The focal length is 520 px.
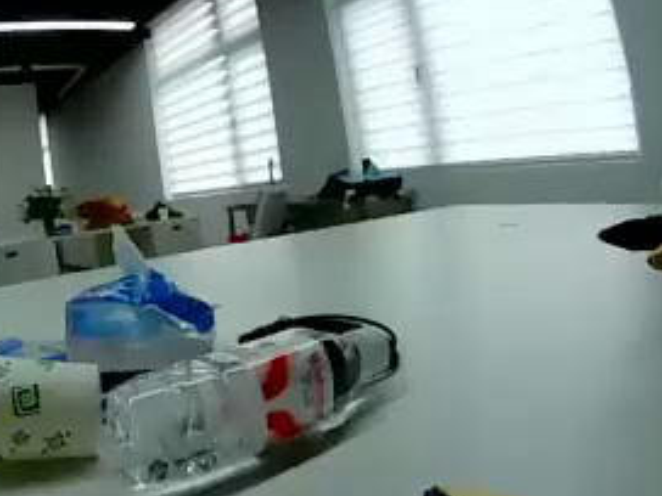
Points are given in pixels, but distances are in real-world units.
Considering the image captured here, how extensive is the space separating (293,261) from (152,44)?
16.204ft

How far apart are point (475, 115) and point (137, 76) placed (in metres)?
4.03

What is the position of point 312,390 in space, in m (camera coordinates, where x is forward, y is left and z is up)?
(0.271, 0.008, -0.076)

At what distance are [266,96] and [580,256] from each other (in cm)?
341.1

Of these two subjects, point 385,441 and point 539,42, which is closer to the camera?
point 385,441

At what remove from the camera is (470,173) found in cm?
262.9

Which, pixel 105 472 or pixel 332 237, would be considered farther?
pixel 332 237

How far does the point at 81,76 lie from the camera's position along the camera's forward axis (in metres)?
5.39

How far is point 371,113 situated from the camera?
3102mm

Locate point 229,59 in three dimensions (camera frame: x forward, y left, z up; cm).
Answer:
(407.4, 77.9, 157.8)

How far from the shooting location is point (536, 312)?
1.607ft

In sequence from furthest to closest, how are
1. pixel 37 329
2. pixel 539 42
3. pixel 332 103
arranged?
1. pixel 332 103
2. pixel 539 42
3. pixel 37 329

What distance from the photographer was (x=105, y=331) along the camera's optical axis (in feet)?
1.06

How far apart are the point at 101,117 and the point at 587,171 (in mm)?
5141

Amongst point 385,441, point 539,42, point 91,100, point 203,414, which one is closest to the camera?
point 203,414

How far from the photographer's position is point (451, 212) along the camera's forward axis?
166.4 cm

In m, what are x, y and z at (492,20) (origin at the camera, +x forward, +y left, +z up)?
(2.375, -0.894, 1.115)

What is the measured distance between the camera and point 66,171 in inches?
212.26

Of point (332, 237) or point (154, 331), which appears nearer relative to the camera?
point (154, 331)

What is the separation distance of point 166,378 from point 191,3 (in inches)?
191.33

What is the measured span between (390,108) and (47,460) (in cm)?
294.1

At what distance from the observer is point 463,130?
2.65 meters

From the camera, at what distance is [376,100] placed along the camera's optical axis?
10.034 ft
